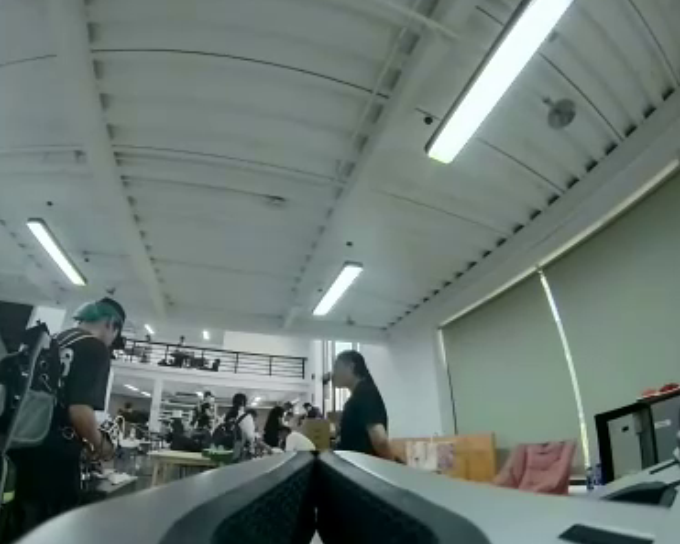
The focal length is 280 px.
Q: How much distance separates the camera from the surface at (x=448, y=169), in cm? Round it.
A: 216 cm.
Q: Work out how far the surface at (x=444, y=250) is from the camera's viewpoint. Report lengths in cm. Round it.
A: 308 cm.
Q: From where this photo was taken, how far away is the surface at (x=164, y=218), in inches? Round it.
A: 93 in.
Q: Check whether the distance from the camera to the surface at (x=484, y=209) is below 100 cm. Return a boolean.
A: False
